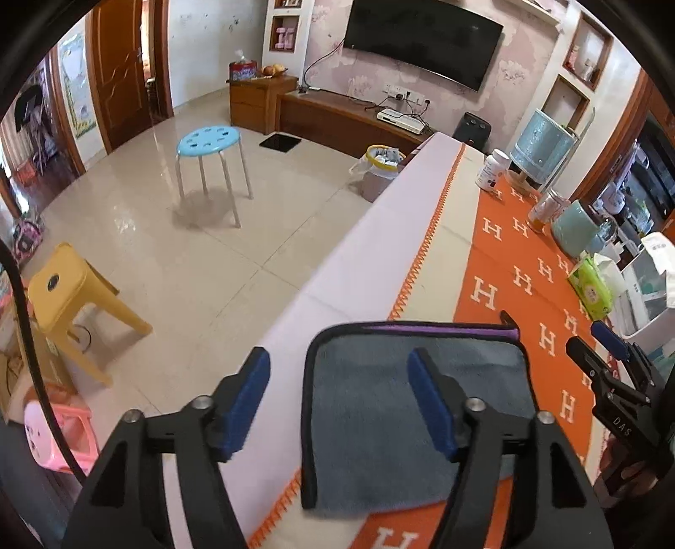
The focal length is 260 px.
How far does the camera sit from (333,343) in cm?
25.5

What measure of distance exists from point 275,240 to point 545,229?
1.174 meters

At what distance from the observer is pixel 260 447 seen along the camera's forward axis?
195mm

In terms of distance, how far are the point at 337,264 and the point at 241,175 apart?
157.0 centimetres

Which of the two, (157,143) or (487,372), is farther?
(157,143)

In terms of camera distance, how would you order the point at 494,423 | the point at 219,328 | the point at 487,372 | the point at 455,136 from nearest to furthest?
the point at 494,423 < the point at 487,372 < the point at 219,328 < the point at 455,136

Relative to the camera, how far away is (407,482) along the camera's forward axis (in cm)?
17.9

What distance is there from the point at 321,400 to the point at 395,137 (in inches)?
72.51

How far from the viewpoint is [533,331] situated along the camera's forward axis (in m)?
0.317

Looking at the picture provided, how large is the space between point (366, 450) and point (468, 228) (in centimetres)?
39.1

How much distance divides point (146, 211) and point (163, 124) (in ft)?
5.325

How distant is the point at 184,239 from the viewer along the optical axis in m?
1.214

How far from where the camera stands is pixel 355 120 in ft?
5.371

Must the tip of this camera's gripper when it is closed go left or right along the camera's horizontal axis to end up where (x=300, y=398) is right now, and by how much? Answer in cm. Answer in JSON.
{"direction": "left", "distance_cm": 3.3}

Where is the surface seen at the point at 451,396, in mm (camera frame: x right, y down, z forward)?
(41, 39, 80)

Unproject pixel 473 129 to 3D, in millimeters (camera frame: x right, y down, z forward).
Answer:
(929, -1062, 1346)

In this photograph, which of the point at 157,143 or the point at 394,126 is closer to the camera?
the point at 394,126

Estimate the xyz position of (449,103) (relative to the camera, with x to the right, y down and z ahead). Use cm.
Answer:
(86.3, -138.6, 146.9)

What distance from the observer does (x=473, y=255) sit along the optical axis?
37.7 centimetres

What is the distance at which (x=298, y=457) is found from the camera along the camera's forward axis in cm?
19.6

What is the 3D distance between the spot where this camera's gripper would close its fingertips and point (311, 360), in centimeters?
11.6

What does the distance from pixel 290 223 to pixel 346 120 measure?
997 millimetres

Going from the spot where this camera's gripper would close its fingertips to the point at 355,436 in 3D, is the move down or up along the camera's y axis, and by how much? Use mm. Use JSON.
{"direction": "down", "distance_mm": 97}

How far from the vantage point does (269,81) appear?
61.56 inches

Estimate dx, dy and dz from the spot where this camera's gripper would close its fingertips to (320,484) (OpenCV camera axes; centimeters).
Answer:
(-1.2, 12.4, 3.4)

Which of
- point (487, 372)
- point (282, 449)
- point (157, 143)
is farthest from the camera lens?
point (157, 143)
